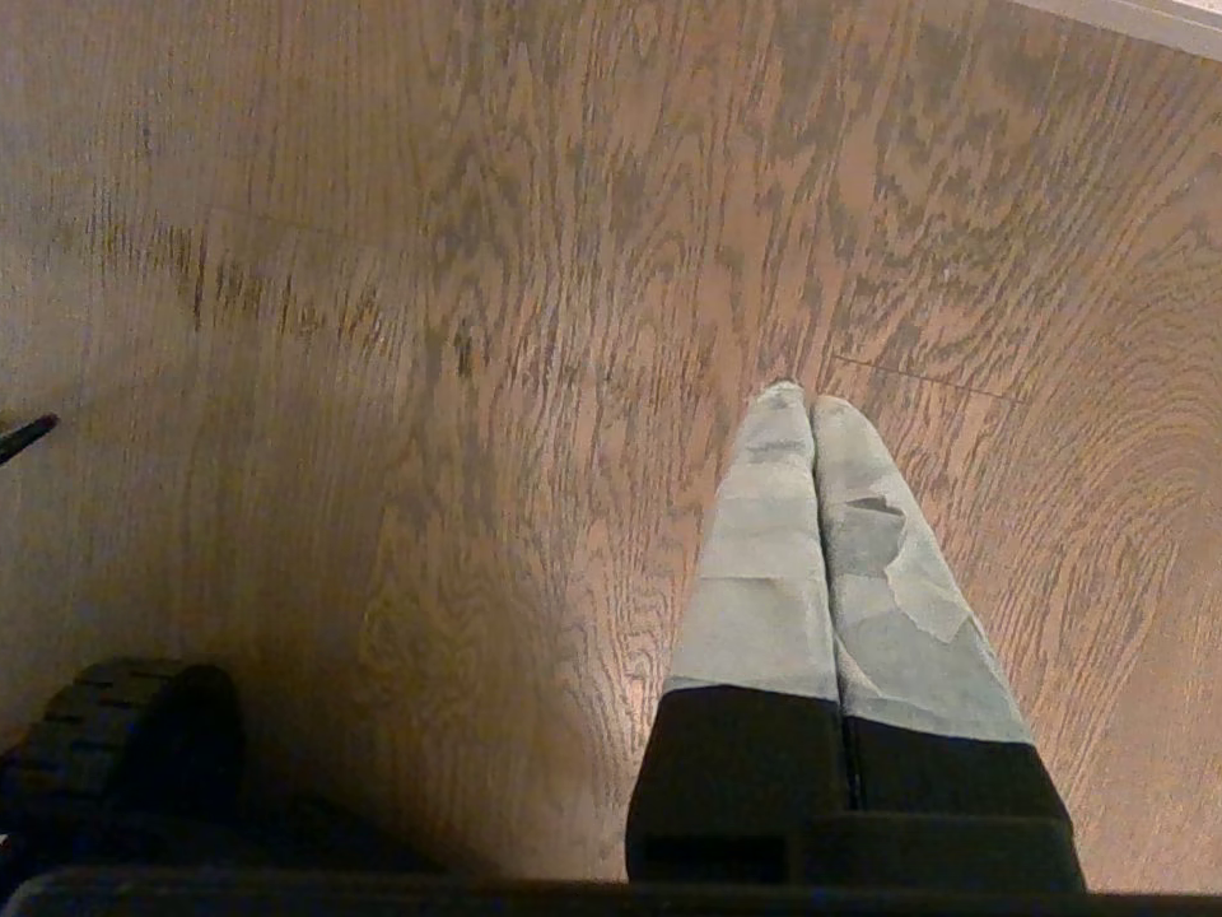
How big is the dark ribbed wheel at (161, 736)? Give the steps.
Actual span ≈ 12.3 cm
Edges: (34, 725), (244, 744)
Span in the image = √((244 − 34)² + (744 − 725)²) = 211 px
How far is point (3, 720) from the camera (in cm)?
54.8
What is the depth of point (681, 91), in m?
0.454
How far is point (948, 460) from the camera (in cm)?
50.9
